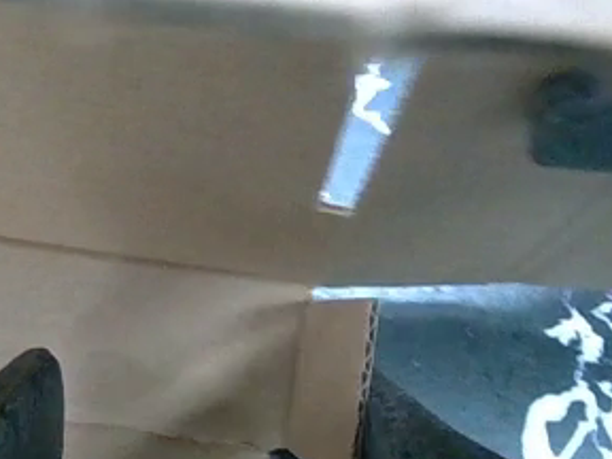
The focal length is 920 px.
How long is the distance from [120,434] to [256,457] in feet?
0.078

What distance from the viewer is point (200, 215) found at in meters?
0.136

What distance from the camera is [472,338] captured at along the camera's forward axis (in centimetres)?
17.0

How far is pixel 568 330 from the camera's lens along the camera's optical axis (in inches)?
6.83

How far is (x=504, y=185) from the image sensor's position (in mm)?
120

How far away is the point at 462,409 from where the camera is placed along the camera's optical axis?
0.167 metres

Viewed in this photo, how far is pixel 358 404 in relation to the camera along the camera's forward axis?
5.68 inches

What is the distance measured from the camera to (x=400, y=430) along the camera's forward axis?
0.372 feet

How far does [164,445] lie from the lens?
155mm

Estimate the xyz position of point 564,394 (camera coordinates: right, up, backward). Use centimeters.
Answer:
(4.6, -3.0, -17.0)

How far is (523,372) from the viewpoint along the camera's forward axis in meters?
0.170

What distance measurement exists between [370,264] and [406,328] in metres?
0.022

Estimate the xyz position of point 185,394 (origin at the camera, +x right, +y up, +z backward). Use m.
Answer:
(-0.021, -0.029, -0.158)

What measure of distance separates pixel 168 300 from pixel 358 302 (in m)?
0.033

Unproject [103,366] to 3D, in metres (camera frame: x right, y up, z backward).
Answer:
(-0.035, -0.024, -0.157)
